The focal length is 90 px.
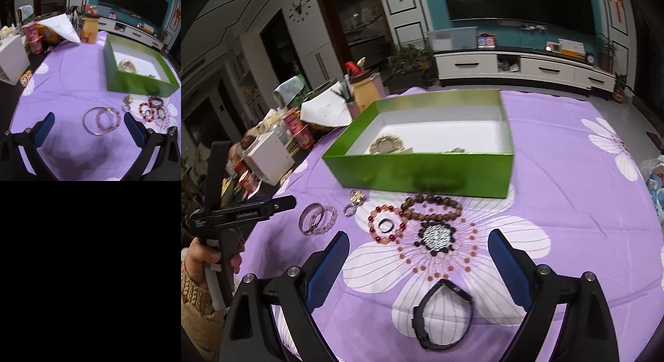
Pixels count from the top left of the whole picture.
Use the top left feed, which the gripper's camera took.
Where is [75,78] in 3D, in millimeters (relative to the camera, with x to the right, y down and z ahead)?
(-39, -31, 220)

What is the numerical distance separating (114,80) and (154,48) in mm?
2488

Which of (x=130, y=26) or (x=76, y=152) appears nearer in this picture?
(x=76, y=152)

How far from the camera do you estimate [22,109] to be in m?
0.150

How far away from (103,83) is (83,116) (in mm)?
103

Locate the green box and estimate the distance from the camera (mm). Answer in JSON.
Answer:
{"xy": [137, 85], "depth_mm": 185}

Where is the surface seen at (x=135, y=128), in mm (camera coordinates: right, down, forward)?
(49, 41, 77)

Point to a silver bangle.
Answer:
(89, 127)

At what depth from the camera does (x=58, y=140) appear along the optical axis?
5.38 inches

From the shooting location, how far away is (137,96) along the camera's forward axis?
0.217 meters

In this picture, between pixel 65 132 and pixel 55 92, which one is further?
pixel 55 92

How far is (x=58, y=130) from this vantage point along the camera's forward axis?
147 millimetres

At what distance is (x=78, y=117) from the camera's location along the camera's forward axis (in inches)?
6.61

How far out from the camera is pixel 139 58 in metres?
0.332

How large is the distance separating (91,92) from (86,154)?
0.455ft

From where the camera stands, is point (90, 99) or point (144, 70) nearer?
point (90, 99)

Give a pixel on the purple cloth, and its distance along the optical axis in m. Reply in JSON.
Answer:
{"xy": [75, 72], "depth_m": 0.231}

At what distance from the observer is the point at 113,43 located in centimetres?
29.0

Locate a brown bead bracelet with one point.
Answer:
(156, 101)

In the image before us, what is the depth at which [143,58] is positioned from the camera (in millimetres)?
329

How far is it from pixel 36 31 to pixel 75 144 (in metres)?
0.347

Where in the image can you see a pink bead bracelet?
(108, 118)

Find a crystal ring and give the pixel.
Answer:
(126, 107)
